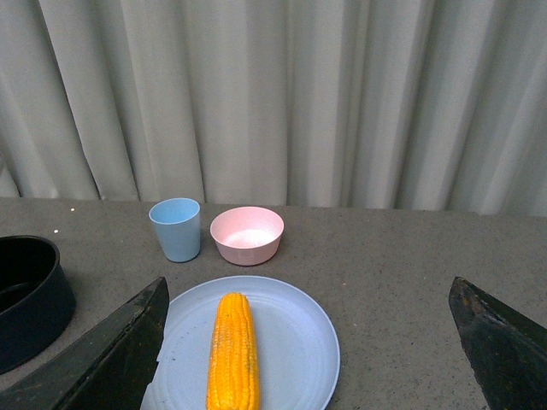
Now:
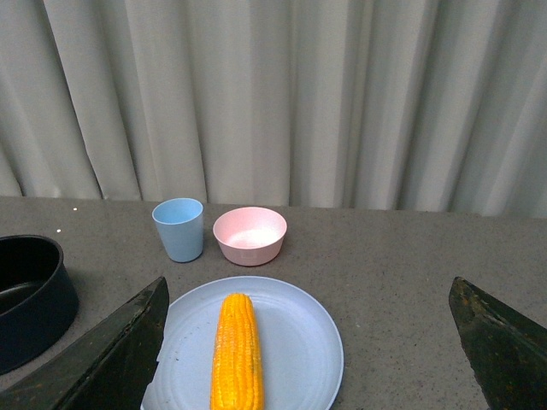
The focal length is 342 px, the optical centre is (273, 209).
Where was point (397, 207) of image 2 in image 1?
[394, 206]
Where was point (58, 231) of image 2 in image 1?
[55, 231]
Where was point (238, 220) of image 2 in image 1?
[234, 220]
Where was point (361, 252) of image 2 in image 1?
[359, 251]
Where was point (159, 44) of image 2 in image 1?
[155, 44]
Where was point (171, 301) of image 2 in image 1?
[169, 302]
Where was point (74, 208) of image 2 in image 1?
[72, 209]
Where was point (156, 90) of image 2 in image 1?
[153, 90]
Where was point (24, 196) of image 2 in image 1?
[21, 197]
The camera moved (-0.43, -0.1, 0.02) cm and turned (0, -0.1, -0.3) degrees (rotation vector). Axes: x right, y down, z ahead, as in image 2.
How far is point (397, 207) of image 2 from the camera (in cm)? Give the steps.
In image 1: (394, 206)
Lens distortion: small
Without the rotation = (394, 206) rotated by (0, 0.1, 0.3) degrees = (395, 207)
Shift in x = 395 - 397 = -2 px, too small to triangulate
Estimated depth ≈ 72.6 cm
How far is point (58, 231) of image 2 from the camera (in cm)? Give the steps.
In image 1: (55, 231)
Lens distortion: small
Without the rotation = (55, 231) rotated by (0, 0.1, 0.3) degrees = (56, 230)
Shift in x = 56 - 58 = -2 px, too small to triangulate
Estimated depth ≈ 63.2 cm
